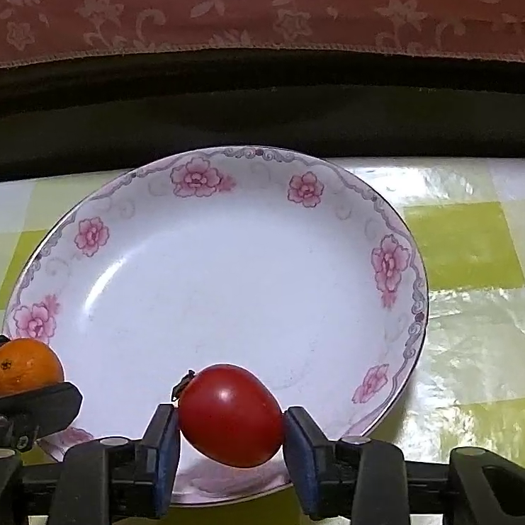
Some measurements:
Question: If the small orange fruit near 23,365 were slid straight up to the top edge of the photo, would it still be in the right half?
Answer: no

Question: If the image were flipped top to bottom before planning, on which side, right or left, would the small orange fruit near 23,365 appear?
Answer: left

